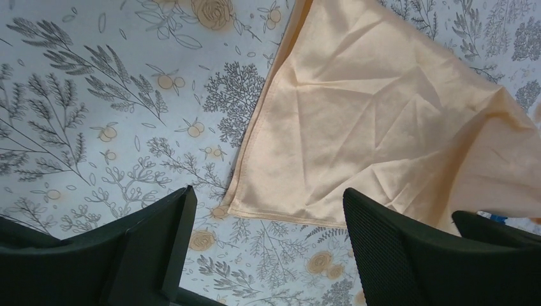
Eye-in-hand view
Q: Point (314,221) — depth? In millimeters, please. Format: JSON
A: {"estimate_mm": 341}
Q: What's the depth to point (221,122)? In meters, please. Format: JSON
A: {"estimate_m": 0.248}
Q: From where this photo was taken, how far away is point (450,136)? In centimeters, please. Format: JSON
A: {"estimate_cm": 37.1}
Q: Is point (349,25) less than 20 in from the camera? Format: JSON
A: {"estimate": true}
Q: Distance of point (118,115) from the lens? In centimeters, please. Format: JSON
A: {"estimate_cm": 21.6}
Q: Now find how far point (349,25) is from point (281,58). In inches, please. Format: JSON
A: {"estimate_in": 2.9}
